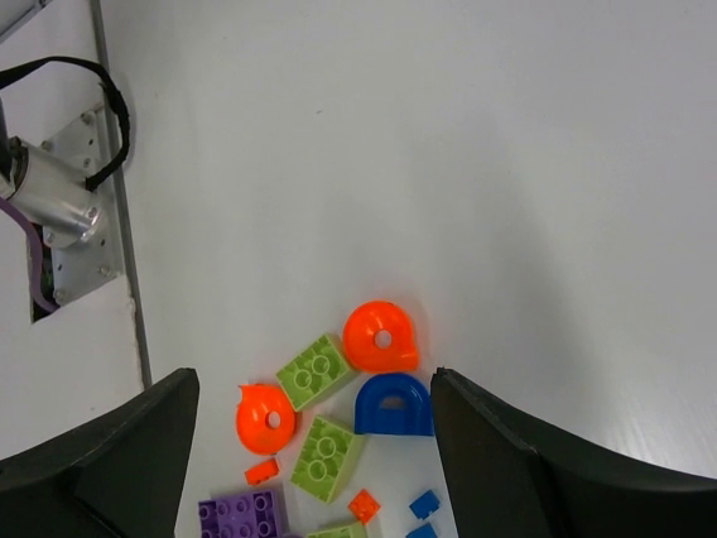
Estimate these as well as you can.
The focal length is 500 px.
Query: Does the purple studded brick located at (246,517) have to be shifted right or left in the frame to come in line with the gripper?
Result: right
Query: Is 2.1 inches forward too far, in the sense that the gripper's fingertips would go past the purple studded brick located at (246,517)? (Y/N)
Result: Y
